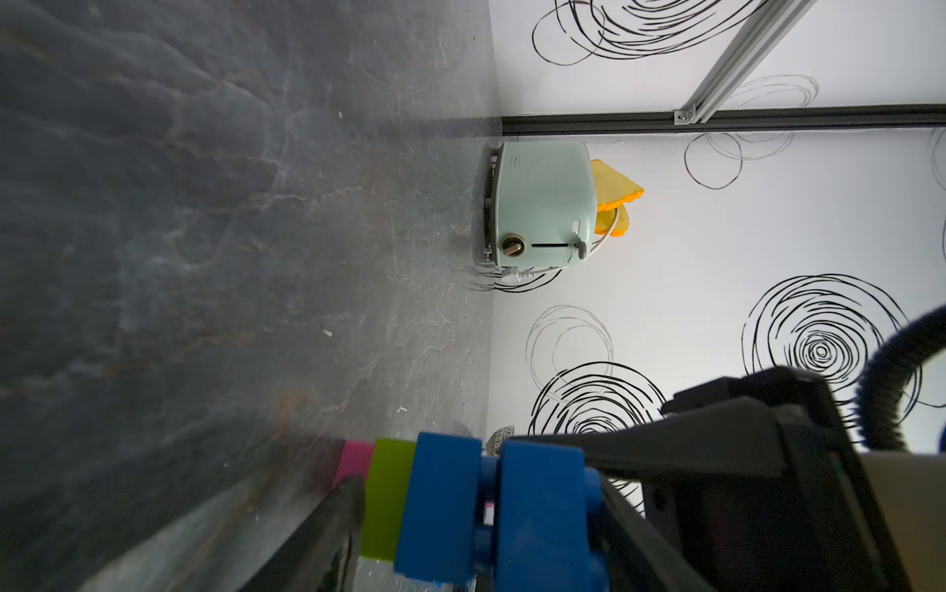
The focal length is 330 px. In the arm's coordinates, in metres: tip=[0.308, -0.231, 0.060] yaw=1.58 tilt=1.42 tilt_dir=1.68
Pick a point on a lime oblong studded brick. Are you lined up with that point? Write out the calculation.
Lime oblong studded brick: pixel (392, 461)
Spot straight below the gripper: (397, 477)
Gap right in the picture: about 0.003 m
Gap up in the picture: about 0.002 m
Picture right, in the arm's axes = (cos(yaw), sin(yaw)) = (cos(1.58), sin(1.58)) = (-0.009, 1.000)
Picture up, in the arm's axes = (-sin(yaw), cos(yaw)) = (-1.000, -0.009)
Move = gap right * picture right + gap up * picture up = 0.003 * (-0.009, 1.000) + 0.002 * (-1.000, -0.009) = (-0.002, 0.003) m
New position = tip + move = (0.308, -0.231) + (-0.002, 0.003) = (0.306, -0.228) m
Length of the move = sqrt((-0.002)^2 + 0.003^2) = 0.004 m
Lined up (within 0.02 m)? 0.004 < 0.02, so yes
